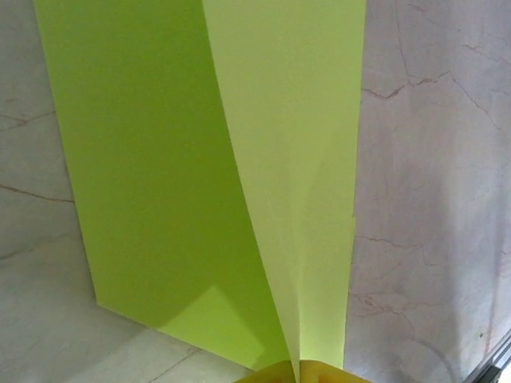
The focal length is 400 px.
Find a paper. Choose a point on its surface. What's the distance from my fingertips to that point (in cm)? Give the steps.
Where the fingertips would meet: at (299, 382), depth: about 9.3 cm
Paper: at (174, 259), depth: about 10.0 cm
Ahead = object depth - fingertip depth = 10.0 - 9.3 = 0.7 cm
Right of the fingertips: about -3.1 cm
Down from the fingertips: about -2.8 cm
Total distance = sqrt(ahead^2 + right^2 + down^2) = sqrt(0.7^2 + (-3.1)^2 + (-2.8)^2) = 4.2 cm
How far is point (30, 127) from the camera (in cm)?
7.3
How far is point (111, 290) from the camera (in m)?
0.09
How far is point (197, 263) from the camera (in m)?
0.10
